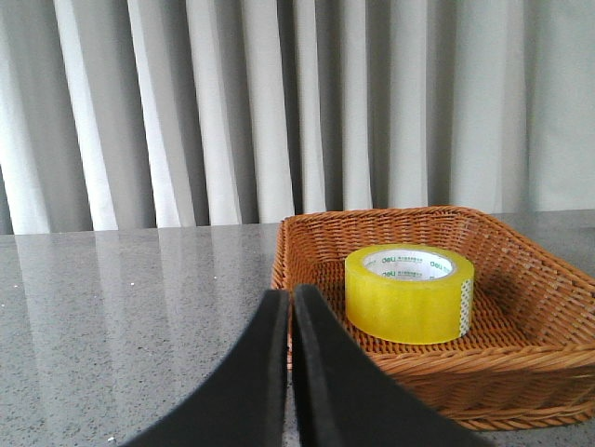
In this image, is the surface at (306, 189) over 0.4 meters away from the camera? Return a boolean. true
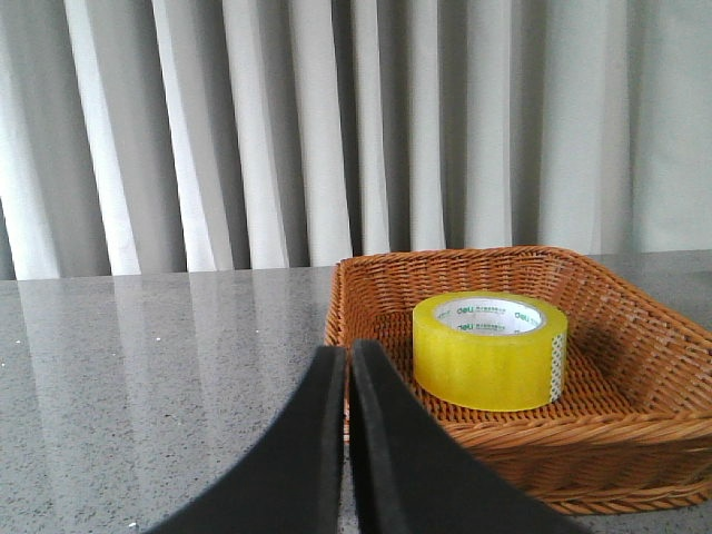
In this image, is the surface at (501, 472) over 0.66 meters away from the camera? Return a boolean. false
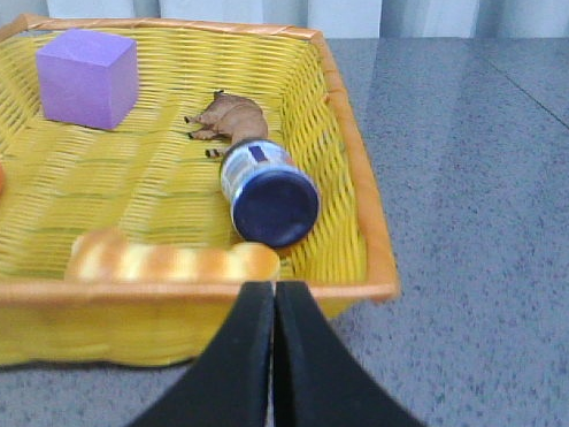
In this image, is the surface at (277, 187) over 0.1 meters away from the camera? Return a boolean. true
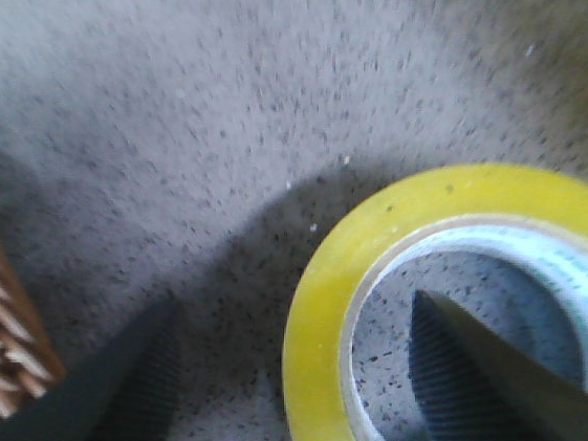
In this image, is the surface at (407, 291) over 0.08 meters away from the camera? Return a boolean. true
